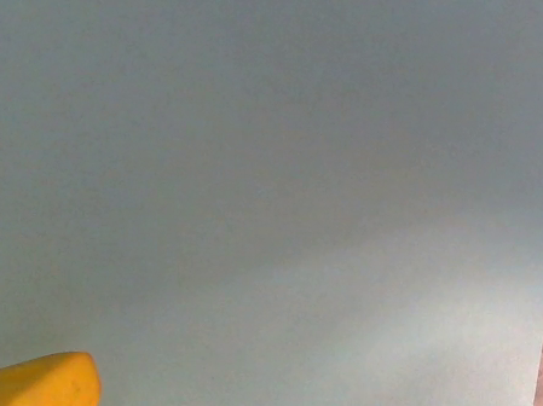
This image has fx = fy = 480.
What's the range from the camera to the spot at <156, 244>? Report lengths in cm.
The depth is 10.7 centimetres.
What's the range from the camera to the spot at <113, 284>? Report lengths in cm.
The depth is 10.7 centimetres.
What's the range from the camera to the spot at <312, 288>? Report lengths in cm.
The depth is 11.8 centimetres.
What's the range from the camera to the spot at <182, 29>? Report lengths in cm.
The depth is 9.6 centimetres.
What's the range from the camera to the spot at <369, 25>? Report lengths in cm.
The depth is 10.4 centimetres.
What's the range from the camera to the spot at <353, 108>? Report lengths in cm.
The depth is 10.9 centimetres.
